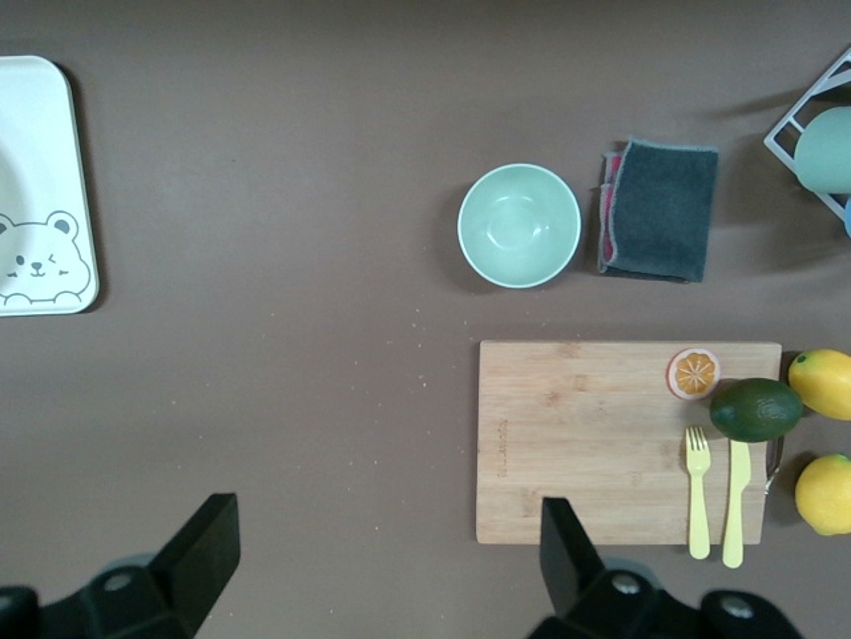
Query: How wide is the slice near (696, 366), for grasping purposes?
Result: I'd say 57 mm.
